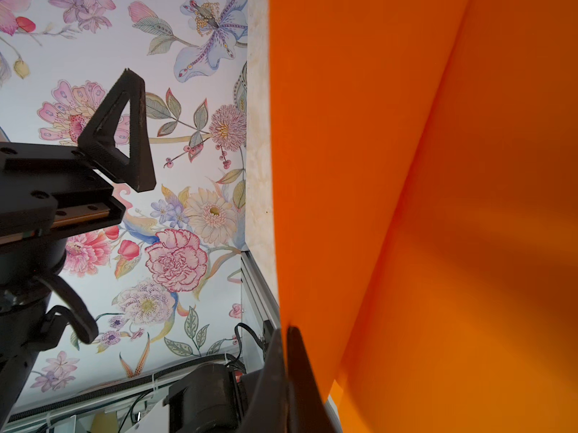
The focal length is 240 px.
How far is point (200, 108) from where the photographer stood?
1.618 ft

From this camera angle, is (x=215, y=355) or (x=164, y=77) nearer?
(x=164, y=77)

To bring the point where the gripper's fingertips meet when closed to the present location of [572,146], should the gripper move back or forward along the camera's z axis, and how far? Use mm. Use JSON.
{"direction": "back", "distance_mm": 24}

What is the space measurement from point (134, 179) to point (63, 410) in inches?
26.81

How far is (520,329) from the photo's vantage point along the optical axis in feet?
0.318

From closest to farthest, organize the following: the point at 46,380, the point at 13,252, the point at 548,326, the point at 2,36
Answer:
the point at 548,326
the point at 13,252
the point at 2,36
the point at 46,380

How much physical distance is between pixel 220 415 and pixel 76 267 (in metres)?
0.434

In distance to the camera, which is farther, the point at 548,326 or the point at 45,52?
the point at 45,52

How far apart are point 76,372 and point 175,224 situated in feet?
1.291

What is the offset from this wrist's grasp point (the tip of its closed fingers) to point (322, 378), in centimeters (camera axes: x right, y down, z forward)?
(2.5, 6.3, 8.4)

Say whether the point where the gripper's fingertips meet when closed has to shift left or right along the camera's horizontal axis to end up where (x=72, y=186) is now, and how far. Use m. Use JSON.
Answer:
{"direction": "left", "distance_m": 0.149}

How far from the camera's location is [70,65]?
39.9cm

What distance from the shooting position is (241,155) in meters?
0.555

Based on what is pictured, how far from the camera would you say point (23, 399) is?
53.1 cm

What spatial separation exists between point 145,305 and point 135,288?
4.9cm

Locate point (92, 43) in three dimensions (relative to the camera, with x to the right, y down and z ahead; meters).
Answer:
(-0.338, -0.278, 0.401)

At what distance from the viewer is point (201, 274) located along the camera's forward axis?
607mm

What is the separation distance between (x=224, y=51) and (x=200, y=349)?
2.269 feet

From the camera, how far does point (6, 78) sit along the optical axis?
1.225ft

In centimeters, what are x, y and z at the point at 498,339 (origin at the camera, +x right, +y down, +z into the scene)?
(8.7, 4.8, 10.4)

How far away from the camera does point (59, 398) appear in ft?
1.841

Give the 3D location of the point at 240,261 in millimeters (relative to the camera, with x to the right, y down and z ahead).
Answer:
(-128, 107, 637)

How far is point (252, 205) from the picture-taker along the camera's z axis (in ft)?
1.584

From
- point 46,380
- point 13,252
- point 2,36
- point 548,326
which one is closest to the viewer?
point 548,326

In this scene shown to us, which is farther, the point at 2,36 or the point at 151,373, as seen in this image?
the point at 151,373

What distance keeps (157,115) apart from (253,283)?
0.378 metres

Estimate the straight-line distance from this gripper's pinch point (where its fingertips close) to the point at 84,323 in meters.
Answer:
0.160
